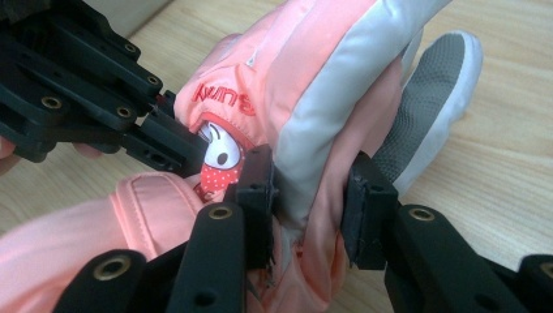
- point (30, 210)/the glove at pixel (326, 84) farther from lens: point (30, 210)
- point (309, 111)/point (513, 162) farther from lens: point (513, 162)
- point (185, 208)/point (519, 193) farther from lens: point (519, 193)
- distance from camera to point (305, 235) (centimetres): 8.9
